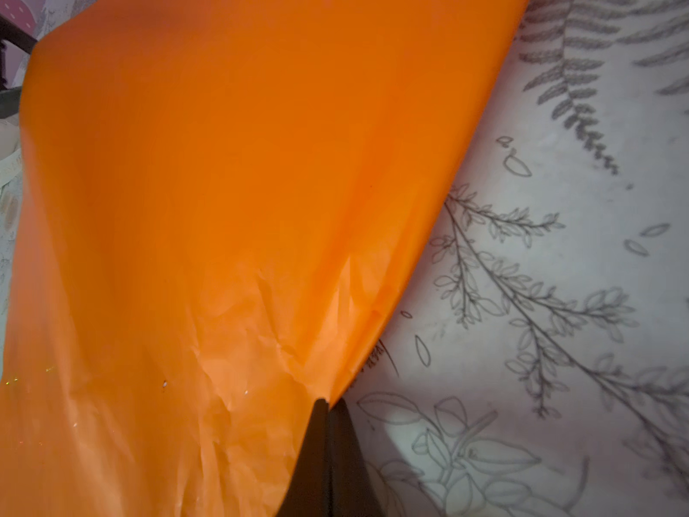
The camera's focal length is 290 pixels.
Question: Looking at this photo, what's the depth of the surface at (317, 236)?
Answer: Approx. 10.4 cm

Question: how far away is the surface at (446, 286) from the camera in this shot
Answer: Approx. 9.2 cm

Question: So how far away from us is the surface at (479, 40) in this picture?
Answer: Approx. 9.4 cm

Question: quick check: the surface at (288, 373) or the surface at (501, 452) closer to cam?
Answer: The surface at (501, 452)

